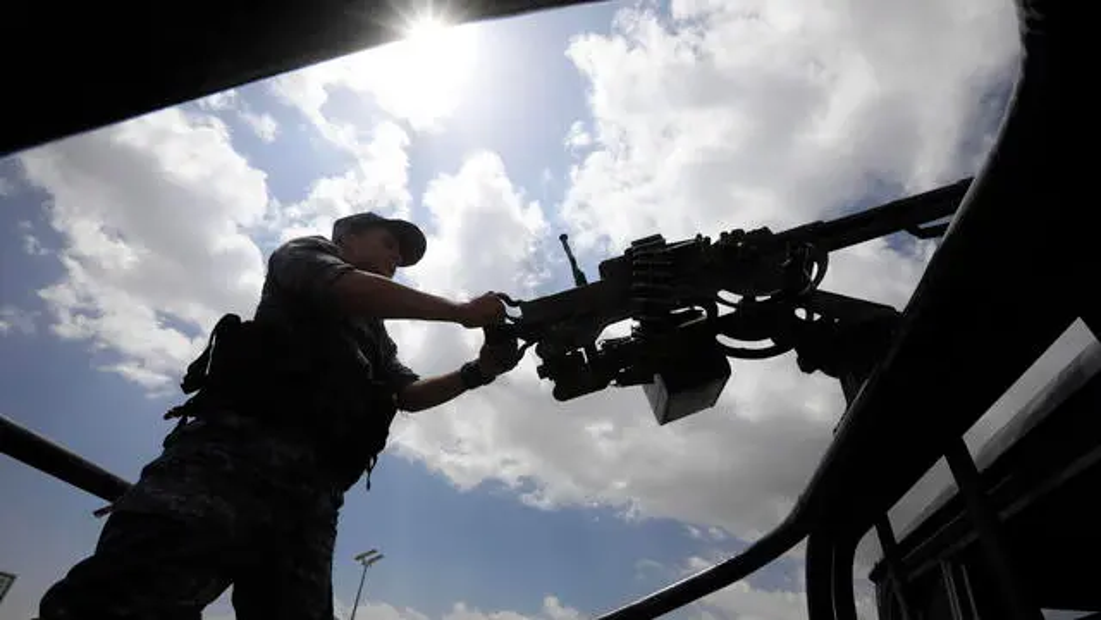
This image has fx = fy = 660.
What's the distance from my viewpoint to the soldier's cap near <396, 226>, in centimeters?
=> About 181.8 cm from the camera.
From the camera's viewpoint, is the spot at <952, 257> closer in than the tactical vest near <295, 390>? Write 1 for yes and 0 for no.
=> 1
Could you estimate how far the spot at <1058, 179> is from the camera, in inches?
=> The camera is 22.1 in from the spot at <1058, 179>.
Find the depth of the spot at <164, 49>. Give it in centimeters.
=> It's 53.5 cm away.
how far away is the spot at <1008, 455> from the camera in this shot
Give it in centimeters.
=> The depth is 93.0 cm.
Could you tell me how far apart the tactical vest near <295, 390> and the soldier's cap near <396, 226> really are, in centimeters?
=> approx 60.8 cm
